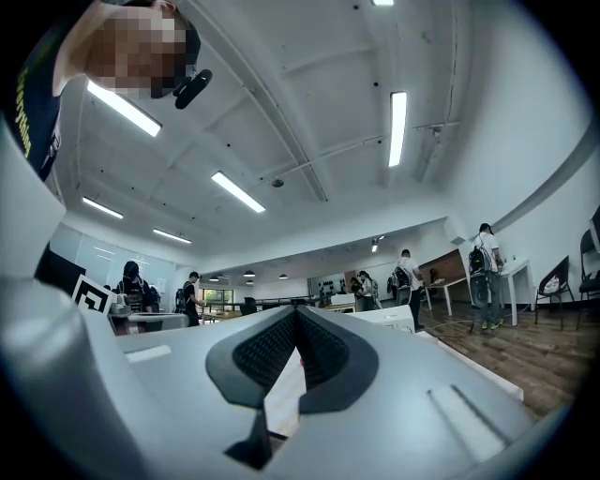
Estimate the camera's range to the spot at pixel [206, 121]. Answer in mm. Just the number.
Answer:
1555
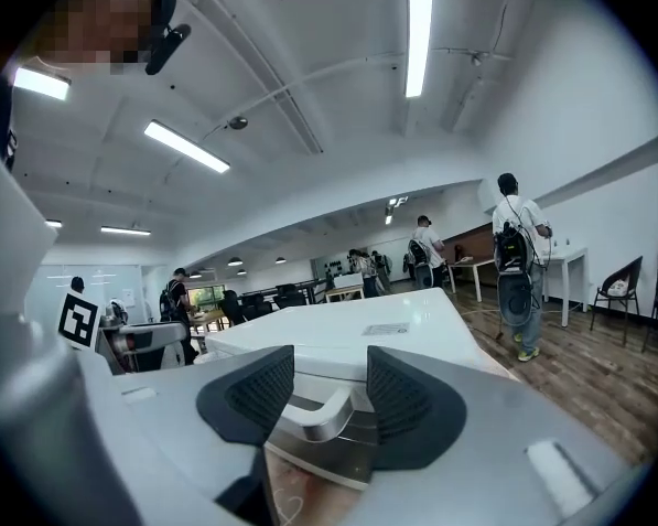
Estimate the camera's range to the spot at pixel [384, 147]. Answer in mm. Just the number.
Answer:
2422
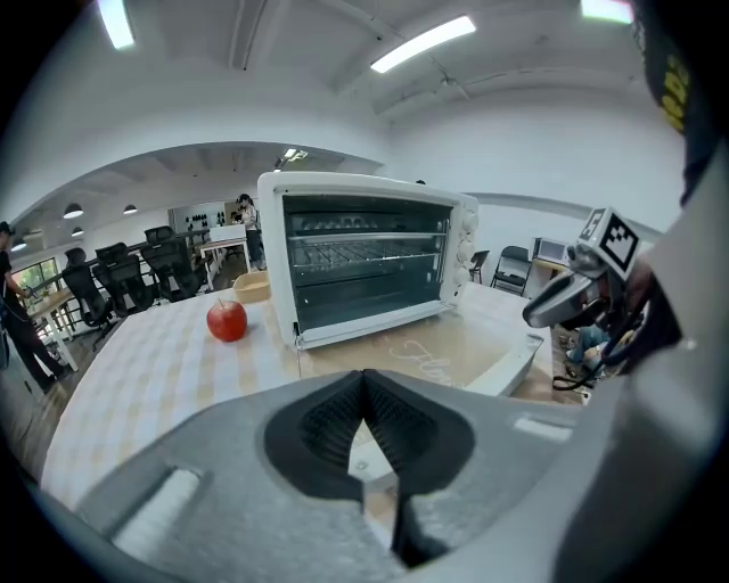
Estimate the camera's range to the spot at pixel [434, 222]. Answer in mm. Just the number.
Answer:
358
